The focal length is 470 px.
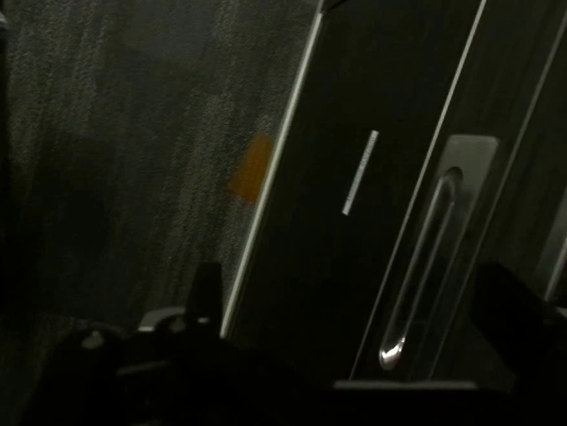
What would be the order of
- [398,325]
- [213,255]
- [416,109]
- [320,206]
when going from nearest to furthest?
1. [398,325]
2. [416,109]
3. [320,206]
4. [213,255]

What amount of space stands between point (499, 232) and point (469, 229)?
27mm

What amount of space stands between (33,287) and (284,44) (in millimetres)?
662

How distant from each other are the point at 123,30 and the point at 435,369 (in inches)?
30.50

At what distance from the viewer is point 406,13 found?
49.7 cm

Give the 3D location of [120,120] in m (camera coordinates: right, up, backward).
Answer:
(-0.302, 0.170, -0.858)

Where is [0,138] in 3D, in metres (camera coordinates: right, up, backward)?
(-0.492, 0.129, -0.798)

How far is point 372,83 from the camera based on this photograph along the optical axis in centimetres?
52.7

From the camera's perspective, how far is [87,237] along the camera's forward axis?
2.882ft

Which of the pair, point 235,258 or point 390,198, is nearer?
point 390,198

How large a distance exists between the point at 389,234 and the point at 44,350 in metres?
0.771

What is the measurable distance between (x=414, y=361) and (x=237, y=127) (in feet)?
2.176

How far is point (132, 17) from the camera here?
2.737ft

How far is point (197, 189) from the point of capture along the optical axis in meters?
0.920

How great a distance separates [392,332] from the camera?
0.373m

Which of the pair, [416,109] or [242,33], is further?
[242,33]

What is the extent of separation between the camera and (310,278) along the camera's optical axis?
1.787ft

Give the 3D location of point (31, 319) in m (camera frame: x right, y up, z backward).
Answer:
(-0.479, -0.203, -0.874)

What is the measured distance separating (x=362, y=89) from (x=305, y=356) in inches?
12.04

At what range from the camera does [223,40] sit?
2.895 feet

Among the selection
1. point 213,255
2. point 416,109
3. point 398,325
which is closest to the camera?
point 398,325

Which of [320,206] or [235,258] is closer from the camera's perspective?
[320,206]

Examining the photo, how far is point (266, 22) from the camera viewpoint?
89.5cm
